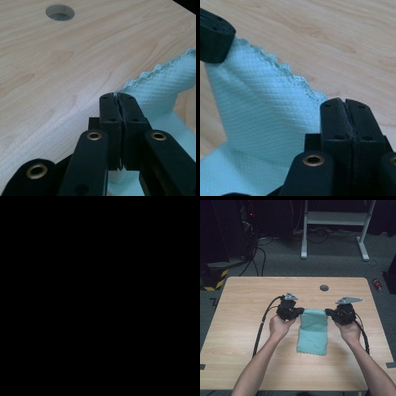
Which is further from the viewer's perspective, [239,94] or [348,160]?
[239,94]

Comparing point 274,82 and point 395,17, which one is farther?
point 395,17

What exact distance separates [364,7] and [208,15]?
0.757 ft

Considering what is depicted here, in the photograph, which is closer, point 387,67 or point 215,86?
point 215,86

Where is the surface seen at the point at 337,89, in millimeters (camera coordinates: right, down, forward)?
(40, -8, 252)

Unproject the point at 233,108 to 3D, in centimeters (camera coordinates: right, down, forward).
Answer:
(-4.5, 0.8, 18.4)

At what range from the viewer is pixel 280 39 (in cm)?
31.6

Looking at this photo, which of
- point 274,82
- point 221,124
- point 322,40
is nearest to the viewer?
point 274,82

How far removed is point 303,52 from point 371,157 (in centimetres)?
23.8

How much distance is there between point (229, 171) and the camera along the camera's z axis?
0.214 meters

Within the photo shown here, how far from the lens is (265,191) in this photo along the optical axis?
19.8 centimetres

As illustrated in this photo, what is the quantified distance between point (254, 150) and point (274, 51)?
141mm

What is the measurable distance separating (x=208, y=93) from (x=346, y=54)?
15.3 cm

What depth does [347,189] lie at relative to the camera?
0.070m

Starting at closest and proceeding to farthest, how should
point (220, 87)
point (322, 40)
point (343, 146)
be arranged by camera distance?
point (343, 146), point (220, 87), point (322, 40)

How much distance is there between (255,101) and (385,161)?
0.375ft

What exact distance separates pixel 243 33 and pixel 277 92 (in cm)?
21.0

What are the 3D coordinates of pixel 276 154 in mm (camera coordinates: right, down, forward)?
(-15, 41, 187)

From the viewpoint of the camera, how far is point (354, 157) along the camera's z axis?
0.224 feet

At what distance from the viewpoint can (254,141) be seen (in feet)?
0.634

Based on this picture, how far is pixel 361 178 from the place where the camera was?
69mm

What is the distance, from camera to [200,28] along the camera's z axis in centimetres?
15.1

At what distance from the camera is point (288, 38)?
0.316 meters
